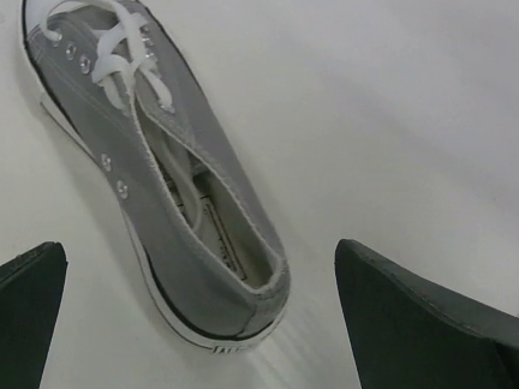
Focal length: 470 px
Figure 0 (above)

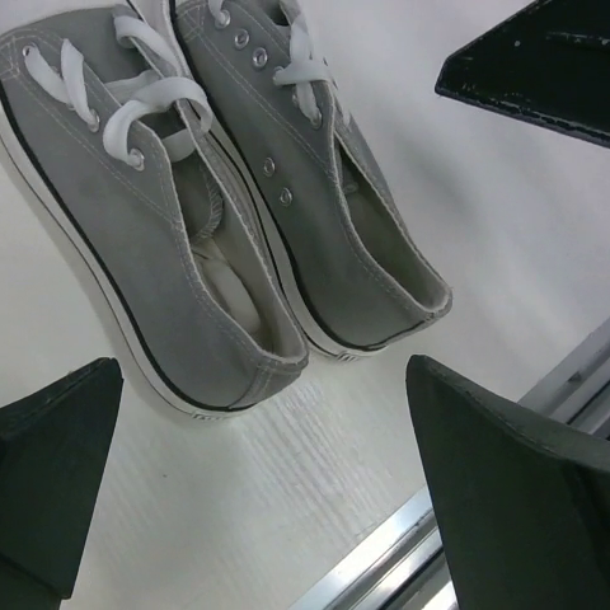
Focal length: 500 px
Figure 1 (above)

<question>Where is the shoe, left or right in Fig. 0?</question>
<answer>Left</answer>
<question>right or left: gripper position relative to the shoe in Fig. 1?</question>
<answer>Right</answer>
